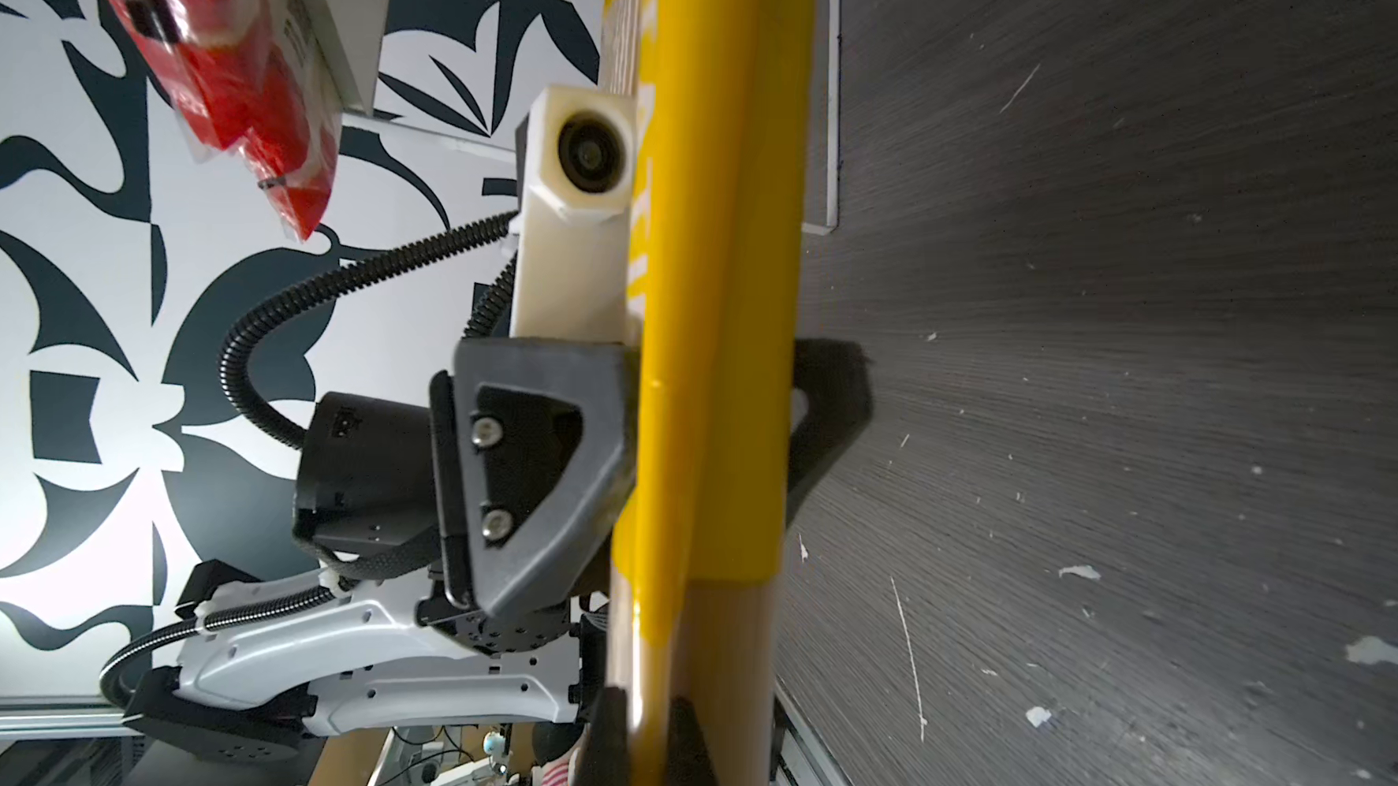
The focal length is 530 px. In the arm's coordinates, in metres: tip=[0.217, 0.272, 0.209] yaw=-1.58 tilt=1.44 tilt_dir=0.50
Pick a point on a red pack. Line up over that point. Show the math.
Red pack: at (207, 3)
Going straight down, the gripper lands at: (1364, 742)
Gap right in the picture ≈ -0.005 m
Gap up in the picture ≈ 0.185 m
Picture right, in the arm's axes = (cos(yaw), sin(yaw)) = (cos(-1.58), sin(-1.58)) = (-0.009, -1.000)
Picture up, in the arm's axes = (-sin(yaw), cos(yaw)) = (1.000, -0.009)
Move = gap right · picture right + gap up · picture up = -0.005 · (-0.009, -1.000) + 0.185 · (1.000, -0.009) = (0.185, 0.003) m
Goal = tip + move = (0.217, 0.272) + (0.185, 0.003) = (0.402, 0.275) m
Length of the move = √(0.185² + 0.003²) = 0.185 m
Lined up already (within 0.02 m)? 0.185 ≥ 0.02, so no
